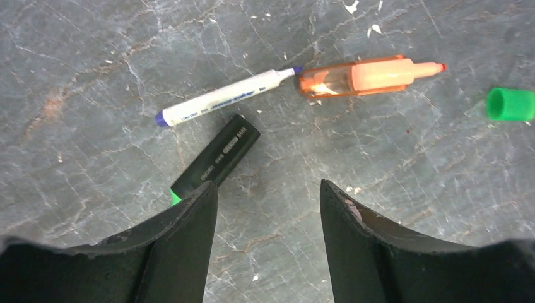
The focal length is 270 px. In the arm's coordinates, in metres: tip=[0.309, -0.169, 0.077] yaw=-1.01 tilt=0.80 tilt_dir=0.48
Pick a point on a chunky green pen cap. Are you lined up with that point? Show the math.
Chunky green pen cap: pixel (510, 102)
Spot straight below the gripper: (262, 169)
Gap right in the image ≈ 0.196 m
Gap up in the image ≈ 0.051 m
Image right, in the arm's axes = (cos(yaw), sin(yaw)) = (cos(-1.01), sin(-1.01)) = (0.532, -0.847)
Image up, in the arm's axes = (-sin(yaw), cos(yaw)) = (0.847, 0.532)
Move = gap right × image right + gap up × image up = 0.196 × (0.532, -0.847) + 0.051 × (0.847, 0.532) = (0.147, -0.139) m
Goal = tip + move = (0.309, -0.169) + (0.147, -0.139) = (0.456, -0.308) m
Length of the move = √(0.147² + (-0.139)²) = 0.202 m
Lined up (within 0.02 m)? 0.202 ≥ 0.02, so no
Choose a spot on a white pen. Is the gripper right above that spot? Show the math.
White pen: pixel (236, 91)
Spot straight below the gripper: (262, 169)
Gap right in the image ≈ -0.019 m
Gap up in the image ≈ 0.059 m
Image right, in the arm's axes = (cos(yaw), sin(yaw)) = (cos(-1.01), sin(-1.01)) = (0.532, -0.847)
Image up, in the arm's axes = (-sin(yaw), cos(yaw)) = (0.847, 0.532)
Move = gap right × image right + gap up × image up = -0.019 × (0.532, -0.847) + 0.059 × (0.847, 0.532) = (0.040, 0.047) m
Goal = tip + move = (0.309, -0.169) + (0.040, 0.047) = (0.349, -0.122) m
Length of the move = √(0.040² + 0.047²) = 0.062 m
Lined up (within 0.02 m)? 0.062 ≥ 0.02, so no
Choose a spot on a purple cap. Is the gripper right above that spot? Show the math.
Purple cap: pixel (160, 121)
Spot straight below the gripper: (262, 169)
Gap right in the image ≈ -0.072 m
Gap up in the image ≈ 0.038 m
Image right, in the arm's axes = (cos(yaw), sin(yaw)) = (cos(-1.01), sin(-1.01)) = (0.532, -0.847)
Image up, in the arm's axes = (-sin(yaw), cos(yaw)) = (0.847, 0.532)
Move = gap right × image right + gap up × image up = -0.072 × (0.532, -0.847) + 0.038 × (0.847, 0.532) = (-0.006, 0.081) m
Goal = tip + move = (0.309, -0.169) + (-0.006, 0.081) = (0.303, -0.088) m
Length of the move = √((-0.006)² + 0.081²) = 0.081 m
Lined up (within 0.02 m)? 0.081 ≥ 0.02, so no
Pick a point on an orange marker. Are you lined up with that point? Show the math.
Orange marker: pixel (383, 75)
Spot straight below the gripper: (262, 169)
Gap right in the image ≈ 0.091 m
Gap up in the image ≈ 0.072 m
Image right, in the arm's axes = (cos(yaw), sin(yaw)) = (cos(-1.01), sin(-1.01)) = (0.532, -0.847)
Image up, in the arm's axes = (-sin(yaw), cos(yaw)) = (0.847, 0.532)
Move = gap right × image right + gap up × image up = 0.091 × (0.532, -0.847) + 0.072 × (0.847, 0.532) = (0.109, -0.039) m
Goal = tip + move = (0.309, -0.169) + (0.109, -0.039) = (0.418, -0.208) m
Length of the move = √(0.109² + (-0.039)²) = 0.116 m
Lined up (within 0.02 m)? 0.116 ≥ 0.02, so no
